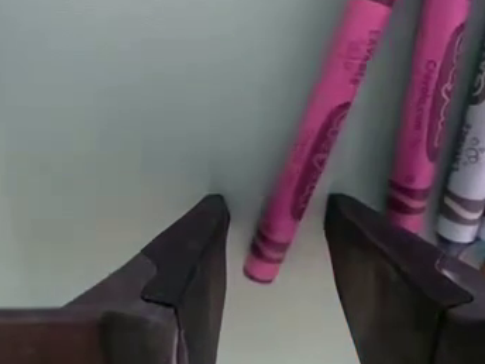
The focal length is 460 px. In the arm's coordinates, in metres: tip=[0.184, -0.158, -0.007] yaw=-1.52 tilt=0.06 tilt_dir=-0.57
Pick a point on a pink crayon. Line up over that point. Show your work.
Pink crayon: at (327, 141)
Spot straight below the gripper: (277, 218)
Error right in the image ≈ 0.009 m
Error up in the image ≈ 0.022 m
Image right, in the arm's axes = (cos(yaw), sin(yaw)) = (cos(-1.52), sin(-1.52)) = (0.051, -0.999)
Image up, in the arm's axes = (-sin(yaw), cos(yaw)) = (0.999, 0.051)
Move = error right × image right + error up × image up = 0.009 × (0.051, -0.999) + 0.022 × (0.999, 0.051) = (0.022, -0.008) m
New position = tip + move = (0.184, -0.158) + (0.022, -0.008) = (0.206, -0.166) m
Distance to move = √(0.022² + (-0.008)²) = 0.023 m
Lined up to begin with (within 0.02 m)? 0.023 ≥ 0.02, so no
